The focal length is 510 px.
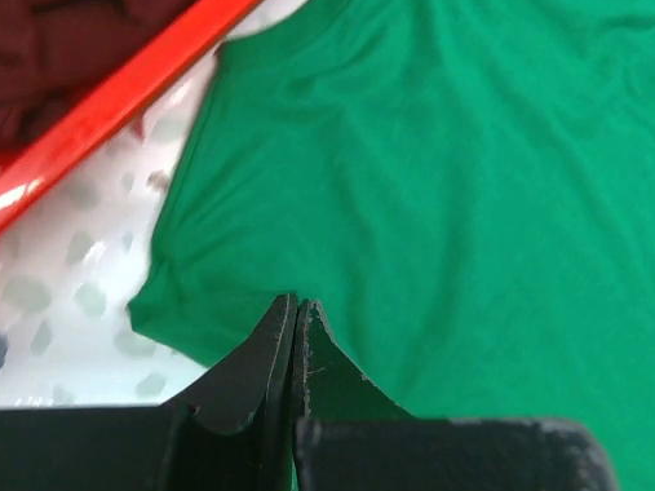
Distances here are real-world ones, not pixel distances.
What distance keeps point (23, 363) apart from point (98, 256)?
0.055 meters

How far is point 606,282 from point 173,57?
0.961 ft

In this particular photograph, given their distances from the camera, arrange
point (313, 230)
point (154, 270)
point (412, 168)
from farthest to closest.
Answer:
point (412, 168), point (313, 230), point (154, 270)

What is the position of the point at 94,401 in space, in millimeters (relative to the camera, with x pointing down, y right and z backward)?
(70, -104, -227)

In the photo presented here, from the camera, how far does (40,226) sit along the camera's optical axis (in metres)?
0.226

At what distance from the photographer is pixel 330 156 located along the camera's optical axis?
0.890ft

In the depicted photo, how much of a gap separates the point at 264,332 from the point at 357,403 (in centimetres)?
4.1

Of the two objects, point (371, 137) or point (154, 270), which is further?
point (371, 137)

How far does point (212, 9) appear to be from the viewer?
0.179 meters

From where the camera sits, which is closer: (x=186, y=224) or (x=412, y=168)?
(x=186, y=224)

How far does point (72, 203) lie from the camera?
23.1 cm

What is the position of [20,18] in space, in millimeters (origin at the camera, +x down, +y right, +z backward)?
(-90, -122, -194)

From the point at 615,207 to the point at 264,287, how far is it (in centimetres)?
24.2

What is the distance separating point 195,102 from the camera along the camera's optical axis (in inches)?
9.97

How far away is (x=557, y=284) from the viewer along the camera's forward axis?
1.021 feet

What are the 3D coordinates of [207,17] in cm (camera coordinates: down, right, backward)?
(-8.3, -4.4, -17.9)

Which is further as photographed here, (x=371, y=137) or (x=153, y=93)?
(x=371, y=137)

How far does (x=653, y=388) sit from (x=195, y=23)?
1.135ft

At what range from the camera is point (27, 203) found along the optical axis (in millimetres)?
156

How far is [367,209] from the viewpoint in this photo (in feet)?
0.902

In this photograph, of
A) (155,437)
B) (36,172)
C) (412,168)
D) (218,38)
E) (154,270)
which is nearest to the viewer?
(155,437)

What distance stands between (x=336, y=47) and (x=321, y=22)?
16 millimetres

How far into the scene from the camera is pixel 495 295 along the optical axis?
0.296m
